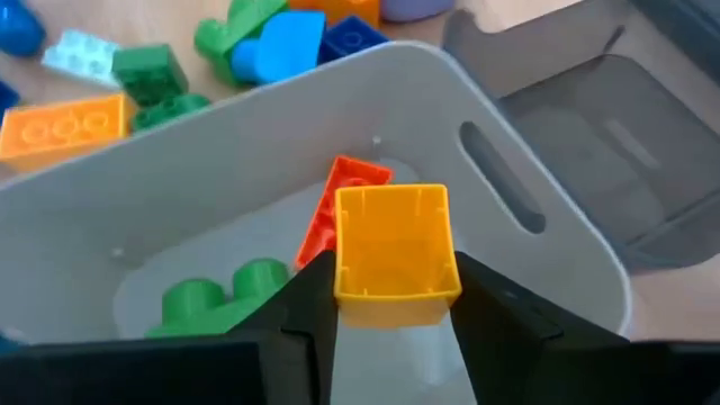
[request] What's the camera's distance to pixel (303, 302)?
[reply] Around 72 mm.
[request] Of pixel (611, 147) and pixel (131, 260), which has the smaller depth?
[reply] Pixel (131, 260) is nearer the lens.
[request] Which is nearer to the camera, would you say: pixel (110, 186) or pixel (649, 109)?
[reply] It looks like pixel (110, 186) is nearer.
